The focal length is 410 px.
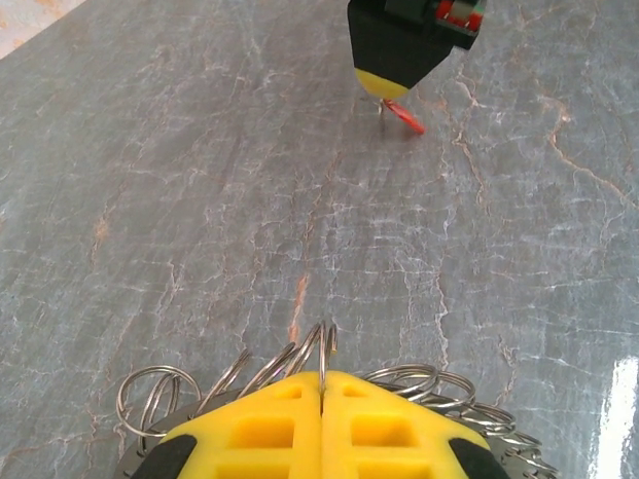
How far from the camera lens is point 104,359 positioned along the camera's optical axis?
245 mm

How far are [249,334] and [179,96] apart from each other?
0.268m

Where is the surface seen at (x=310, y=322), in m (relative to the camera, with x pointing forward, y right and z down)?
(0.239, -0.006, 0.049)

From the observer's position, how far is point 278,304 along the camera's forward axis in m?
0.249

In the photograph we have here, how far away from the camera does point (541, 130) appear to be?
29.9 centimetres

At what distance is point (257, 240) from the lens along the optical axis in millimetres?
280

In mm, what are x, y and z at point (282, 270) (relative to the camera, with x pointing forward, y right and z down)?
(262, -24, 20)

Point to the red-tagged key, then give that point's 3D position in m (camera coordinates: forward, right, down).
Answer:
(409, 117), at (0.323, 0.071, -0.097)

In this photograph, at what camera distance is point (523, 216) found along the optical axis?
259mm

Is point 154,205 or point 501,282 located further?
point 154,205

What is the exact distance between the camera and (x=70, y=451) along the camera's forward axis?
0.216 meters

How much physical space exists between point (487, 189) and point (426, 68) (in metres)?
0.097

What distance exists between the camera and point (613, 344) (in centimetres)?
20.7

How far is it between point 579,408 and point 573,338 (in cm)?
3.6

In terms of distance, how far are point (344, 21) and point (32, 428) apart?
1.441 ft

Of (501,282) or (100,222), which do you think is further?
(100,222)

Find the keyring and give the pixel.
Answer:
(323, 349)

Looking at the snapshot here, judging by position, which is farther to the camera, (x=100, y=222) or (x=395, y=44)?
(x=100, y=222)

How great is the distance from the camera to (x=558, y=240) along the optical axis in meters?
0.246
